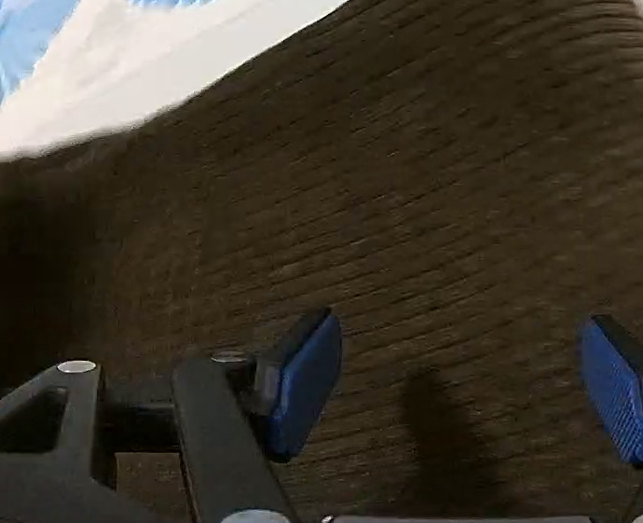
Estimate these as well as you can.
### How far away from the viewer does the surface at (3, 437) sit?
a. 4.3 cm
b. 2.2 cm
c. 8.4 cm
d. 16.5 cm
c

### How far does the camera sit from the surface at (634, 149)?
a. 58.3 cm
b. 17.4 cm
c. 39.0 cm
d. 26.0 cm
b

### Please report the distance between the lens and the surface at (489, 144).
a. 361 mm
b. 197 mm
b

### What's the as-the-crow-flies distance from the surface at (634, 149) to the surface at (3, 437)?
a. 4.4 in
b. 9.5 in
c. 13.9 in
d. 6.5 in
d

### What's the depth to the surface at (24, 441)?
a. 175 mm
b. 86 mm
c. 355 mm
b

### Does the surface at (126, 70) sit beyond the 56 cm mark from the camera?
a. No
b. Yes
a

